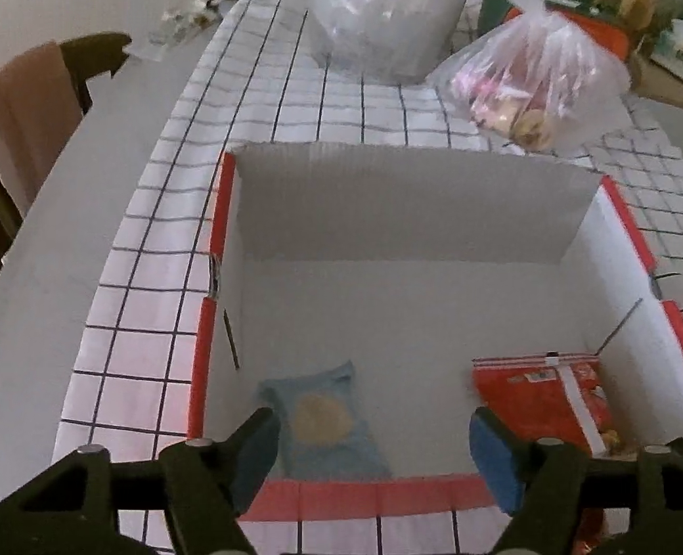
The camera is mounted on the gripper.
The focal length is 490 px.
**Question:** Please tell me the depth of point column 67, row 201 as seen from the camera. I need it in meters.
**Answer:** 0.426 m

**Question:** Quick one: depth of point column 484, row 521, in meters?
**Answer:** 0.270 m

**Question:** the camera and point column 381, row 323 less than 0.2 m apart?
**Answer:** no

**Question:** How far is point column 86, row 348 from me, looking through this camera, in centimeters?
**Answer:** 32.6 cm

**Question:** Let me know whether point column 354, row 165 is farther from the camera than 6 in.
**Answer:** yes

